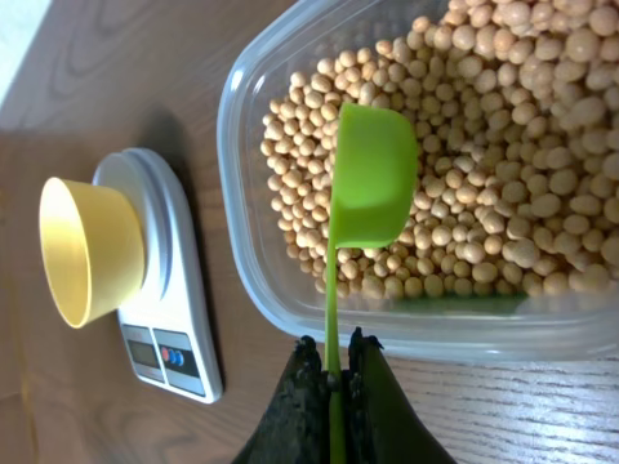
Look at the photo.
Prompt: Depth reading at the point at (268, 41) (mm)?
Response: 152mm.

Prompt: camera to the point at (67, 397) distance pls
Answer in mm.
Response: 715mm.

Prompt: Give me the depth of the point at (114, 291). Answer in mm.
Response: 317mm.

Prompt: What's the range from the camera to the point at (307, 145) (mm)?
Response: 171mm.

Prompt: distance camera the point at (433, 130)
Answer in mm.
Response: 141mm.

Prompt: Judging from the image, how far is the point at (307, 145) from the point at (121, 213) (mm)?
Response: 211mm.

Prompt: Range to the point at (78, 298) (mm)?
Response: 369mm.

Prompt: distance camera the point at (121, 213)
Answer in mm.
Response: 324mm.

